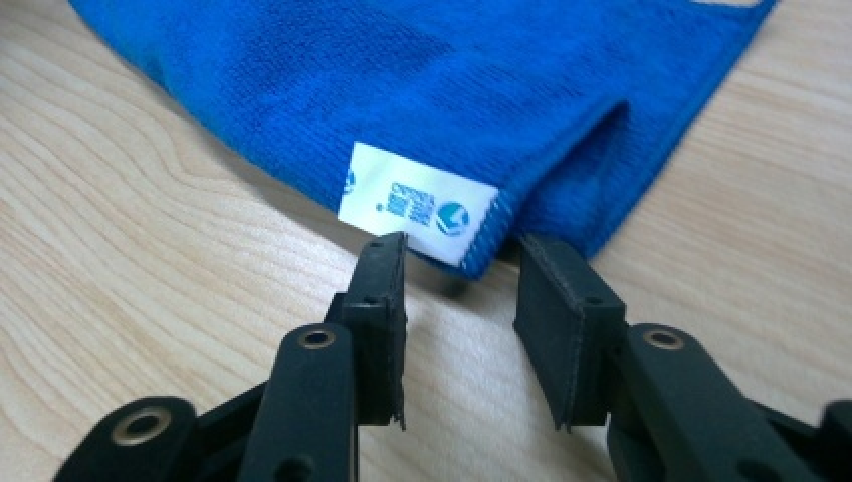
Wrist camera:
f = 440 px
> Estimate the distance from the camera to the small white label.
3.9 inches
> I'm about to grab the small white label. How wide is it?
0.6 inches
> At what distance from the camera does the blue cloth appear?
5.2 inches
